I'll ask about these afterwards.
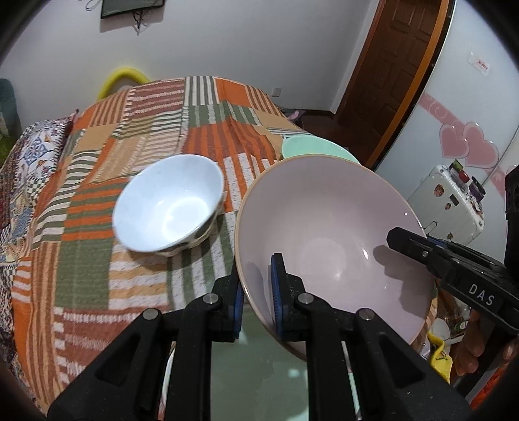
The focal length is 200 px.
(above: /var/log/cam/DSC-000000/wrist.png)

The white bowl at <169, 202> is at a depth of 25cm.
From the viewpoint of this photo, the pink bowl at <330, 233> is 17cm away.
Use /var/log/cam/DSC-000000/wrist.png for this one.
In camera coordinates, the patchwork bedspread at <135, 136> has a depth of 40cm.
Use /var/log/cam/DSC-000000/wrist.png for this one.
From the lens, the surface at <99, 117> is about 42cm away.
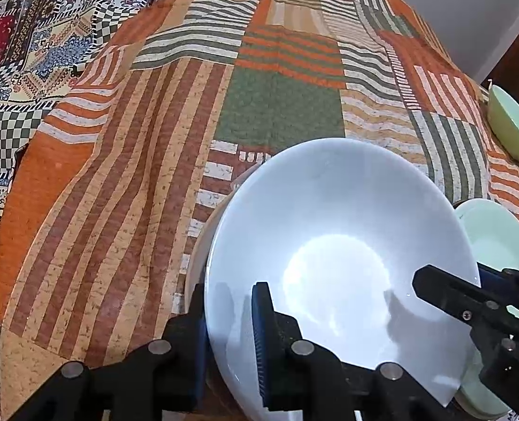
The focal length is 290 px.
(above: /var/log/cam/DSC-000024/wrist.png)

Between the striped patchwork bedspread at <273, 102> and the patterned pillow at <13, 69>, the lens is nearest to the striped patchwork bedspread.
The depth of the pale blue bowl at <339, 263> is 16cm.
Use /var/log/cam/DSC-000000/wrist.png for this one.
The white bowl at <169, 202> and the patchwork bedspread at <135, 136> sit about 28cm from each other.
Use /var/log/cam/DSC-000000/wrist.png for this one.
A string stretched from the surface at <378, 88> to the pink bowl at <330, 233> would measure 207cm.
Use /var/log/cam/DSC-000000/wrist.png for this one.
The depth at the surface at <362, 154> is 173cm.
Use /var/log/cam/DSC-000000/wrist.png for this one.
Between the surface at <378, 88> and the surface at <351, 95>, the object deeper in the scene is the surface at <351, 95>.
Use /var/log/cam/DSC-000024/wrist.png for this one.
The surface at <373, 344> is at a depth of 15cm.
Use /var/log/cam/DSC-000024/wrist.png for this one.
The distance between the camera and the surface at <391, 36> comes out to 42cm.
